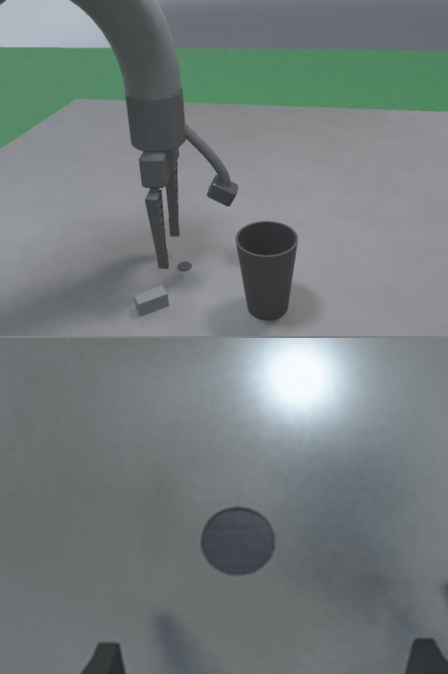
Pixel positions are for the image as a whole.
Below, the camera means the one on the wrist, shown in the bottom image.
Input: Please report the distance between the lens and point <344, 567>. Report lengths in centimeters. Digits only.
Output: 13.3
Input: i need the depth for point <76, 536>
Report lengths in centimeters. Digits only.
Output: 13.1
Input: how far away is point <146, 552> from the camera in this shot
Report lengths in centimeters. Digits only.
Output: 13.3
